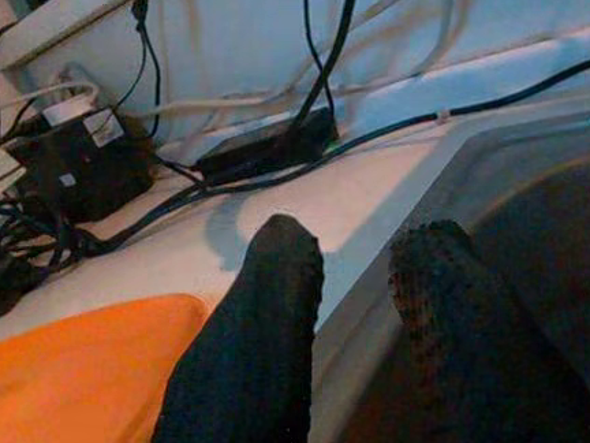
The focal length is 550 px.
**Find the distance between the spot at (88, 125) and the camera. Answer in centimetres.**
Its depth is about 60.5 centimetres.

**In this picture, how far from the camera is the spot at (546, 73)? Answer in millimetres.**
373 millimetres or so.

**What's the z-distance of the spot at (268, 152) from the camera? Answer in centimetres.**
The camera is 49.2 centimetres from the spot at (268, 152).

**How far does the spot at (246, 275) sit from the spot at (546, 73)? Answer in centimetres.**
Estimated: 36.1 centimetres.

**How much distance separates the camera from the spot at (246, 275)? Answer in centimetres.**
Maybe 8.5 centimetres.

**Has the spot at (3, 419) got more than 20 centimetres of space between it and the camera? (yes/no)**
Yes.

